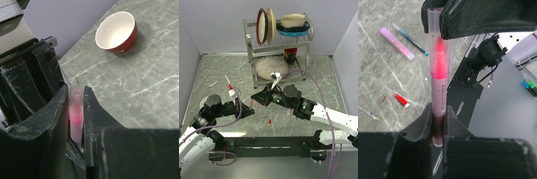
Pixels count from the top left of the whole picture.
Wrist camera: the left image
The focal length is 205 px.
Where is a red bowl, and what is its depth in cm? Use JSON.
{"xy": [116, 32], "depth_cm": 57.2}
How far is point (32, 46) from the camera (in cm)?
19.7
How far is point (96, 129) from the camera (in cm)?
7.6
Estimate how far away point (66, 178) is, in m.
0.475
